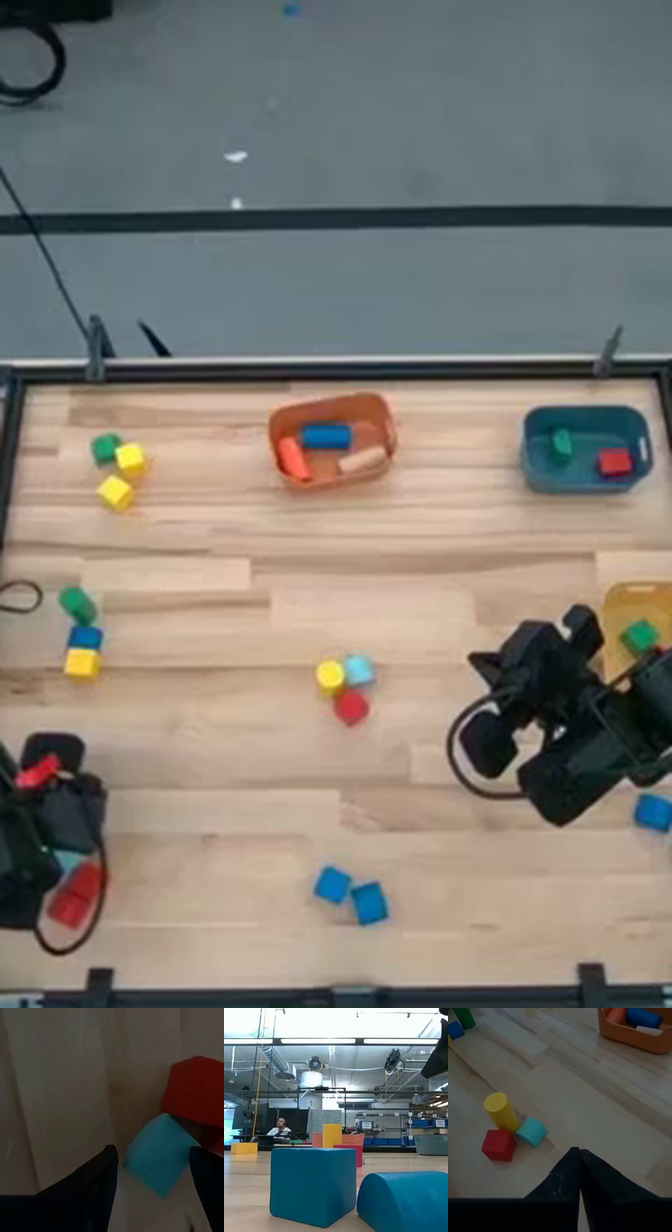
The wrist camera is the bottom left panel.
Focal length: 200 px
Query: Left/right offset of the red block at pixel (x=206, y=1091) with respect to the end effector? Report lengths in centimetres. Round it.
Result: Right 2 centimetres.
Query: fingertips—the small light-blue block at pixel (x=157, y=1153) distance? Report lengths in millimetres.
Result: 9 millimetres.
